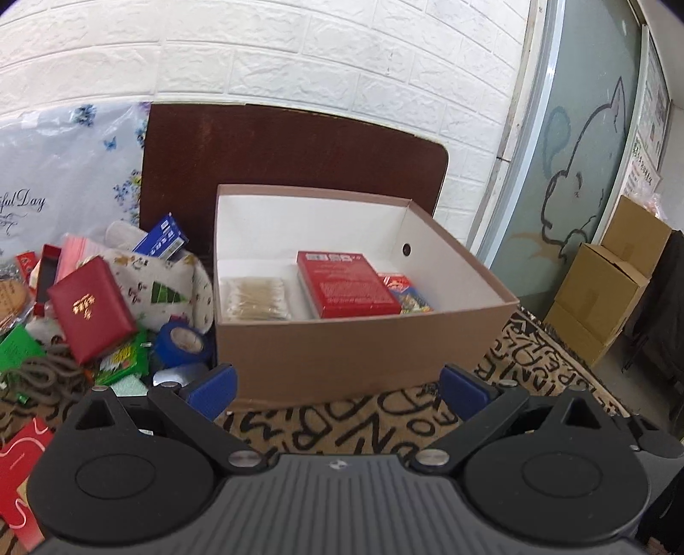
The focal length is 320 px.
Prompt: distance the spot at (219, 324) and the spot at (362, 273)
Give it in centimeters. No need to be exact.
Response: Approx. 26 centimeters

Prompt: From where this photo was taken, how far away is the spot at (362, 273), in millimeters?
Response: Approx. 425 millimeters

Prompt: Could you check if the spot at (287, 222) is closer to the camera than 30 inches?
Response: Yes

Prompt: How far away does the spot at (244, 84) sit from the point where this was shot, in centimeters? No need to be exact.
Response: Approx. 36 centimeters

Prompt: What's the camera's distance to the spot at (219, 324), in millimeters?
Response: Approx. 194 millimeters

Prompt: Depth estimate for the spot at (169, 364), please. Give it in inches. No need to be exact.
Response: Approx. 10 inches

